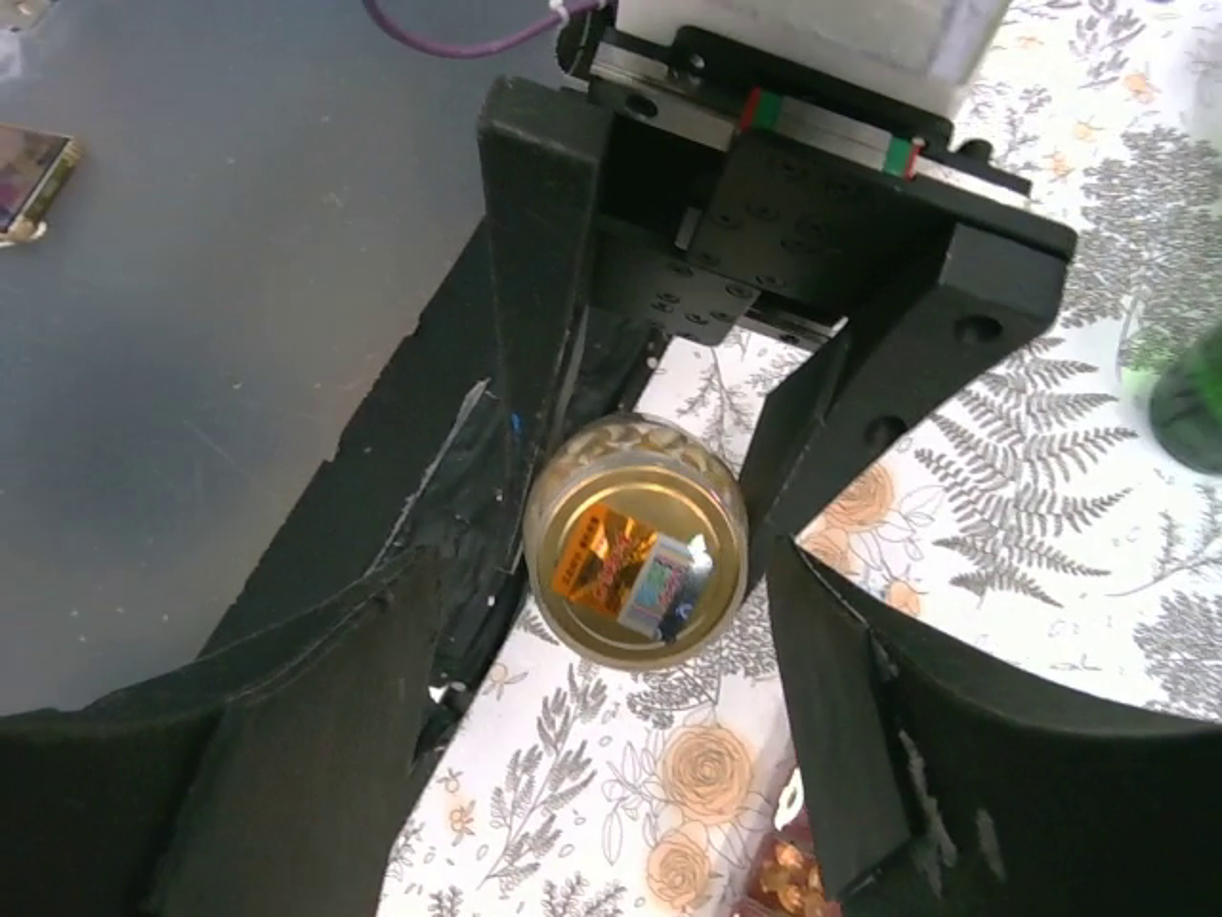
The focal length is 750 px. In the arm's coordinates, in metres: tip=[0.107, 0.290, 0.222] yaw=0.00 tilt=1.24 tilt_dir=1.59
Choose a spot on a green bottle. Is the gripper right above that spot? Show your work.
Green bottle: pixel (1186, 402)
Where the gripper would land: (604, 563)
Error right in the image ≈ 0.249 m
Error up in the image ≈ 0.112 m
Image right, in the arm's axes = (cos(yaw), sin(yaw)) = (cos(0.00), sin(0.00)) = (1.000, 0.000)
Image up, in the arm's axes = (-sin(yaw), cos(yaw)) = (0.000, 1.000)
Move = error right × image right + error up × image up = 0.249 × (1.000, 0.000) + 0.112 × (0.000, 1.000) = (0.249, 0.112) m
Target = tip + move = (0.107, 0.290) + (0.249, 0.112) = (0.356, 0.402) m
Length of the move = √(0.249² + 0.112²) = 0.273 m
Lined up (within 0.02 m)? 0.273 ≥ 0.02, so no
